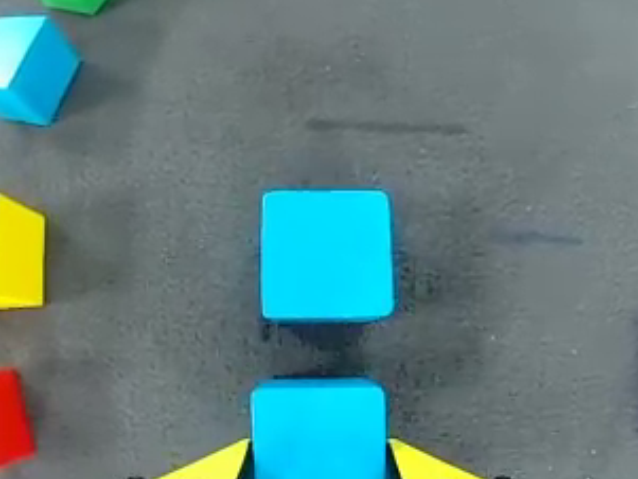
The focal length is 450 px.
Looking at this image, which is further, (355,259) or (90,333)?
(90,333)

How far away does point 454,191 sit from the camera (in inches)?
5.30

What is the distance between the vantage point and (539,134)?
0.140 metres

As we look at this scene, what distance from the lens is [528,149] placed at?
139 millimetres

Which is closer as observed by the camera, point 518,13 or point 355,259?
point 355,259

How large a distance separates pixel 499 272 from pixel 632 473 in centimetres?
9.2

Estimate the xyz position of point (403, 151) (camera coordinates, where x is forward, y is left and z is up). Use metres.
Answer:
(0.138, -0.026, 0.028)

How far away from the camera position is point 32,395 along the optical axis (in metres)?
0.119

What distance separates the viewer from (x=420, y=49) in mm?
147

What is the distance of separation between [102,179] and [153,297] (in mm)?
44

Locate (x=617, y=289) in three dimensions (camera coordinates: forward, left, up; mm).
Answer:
(128, -102, -15)

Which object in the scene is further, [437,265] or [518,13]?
[518,13]

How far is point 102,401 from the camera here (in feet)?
0.393

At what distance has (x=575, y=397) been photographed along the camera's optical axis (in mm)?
120

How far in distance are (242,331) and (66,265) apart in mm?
63

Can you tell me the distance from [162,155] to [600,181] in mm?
150

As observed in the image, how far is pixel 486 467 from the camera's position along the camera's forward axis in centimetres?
11.6
